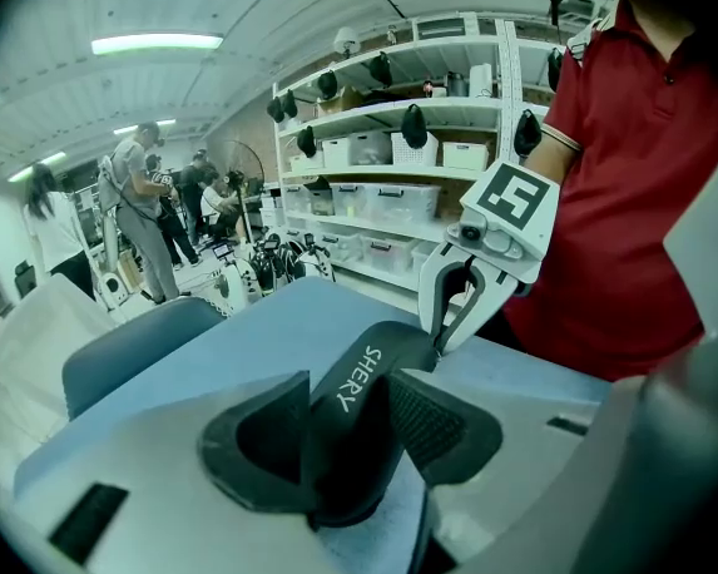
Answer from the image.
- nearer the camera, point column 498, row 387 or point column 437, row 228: point column 498, row 387
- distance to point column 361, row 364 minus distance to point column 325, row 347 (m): -0.090
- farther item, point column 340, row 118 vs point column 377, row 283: point column 377, row 283
